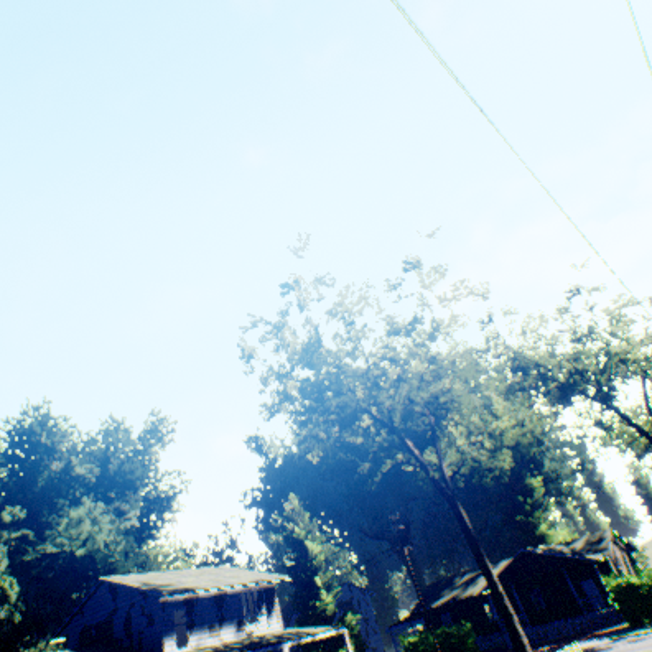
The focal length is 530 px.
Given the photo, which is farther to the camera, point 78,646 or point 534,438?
point 534,438

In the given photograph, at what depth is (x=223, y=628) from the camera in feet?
115

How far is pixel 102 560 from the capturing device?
43.7 metres

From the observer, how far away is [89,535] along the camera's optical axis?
4550 cm

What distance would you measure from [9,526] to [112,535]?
9.72 m

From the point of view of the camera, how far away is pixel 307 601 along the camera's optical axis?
6316 cm

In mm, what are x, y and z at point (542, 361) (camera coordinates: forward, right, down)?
(58312, 21512, 3268)

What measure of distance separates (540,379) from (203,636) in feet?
126

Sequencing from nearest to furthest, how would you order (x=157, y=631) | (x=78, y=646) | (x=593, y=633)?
(x=157, y=631), (x=78, y=646), (x=593, y=633)

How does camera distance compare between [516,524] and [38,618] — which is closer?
[38,618]

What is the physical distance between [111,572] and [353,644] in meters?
27.4

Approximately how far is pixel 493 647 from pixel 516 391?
2496 centimetres

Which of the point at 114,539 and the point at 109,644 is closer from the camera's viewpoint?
the point at 109,644

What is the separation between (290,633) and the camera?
116 ft

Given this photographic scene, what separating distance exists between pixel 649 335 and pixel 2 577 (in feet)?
220

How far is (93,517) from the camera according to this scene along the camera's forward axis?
46.9 metres

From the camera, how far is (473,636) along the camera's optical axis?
50446 millimetres

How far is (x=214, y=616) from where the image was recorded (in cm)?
3499

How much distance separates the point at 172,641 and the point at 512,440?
5710cm

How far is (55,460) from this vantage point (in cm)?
4968

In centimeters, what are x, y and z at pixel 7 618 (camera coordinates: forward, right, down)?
(4130, -2479, 2236)

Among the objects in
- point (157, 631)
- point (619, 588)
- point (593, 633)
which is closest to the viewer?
point (157, 631)

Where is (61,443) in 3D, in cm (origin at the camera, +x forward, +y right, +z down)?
(5027, -2586, 1142)
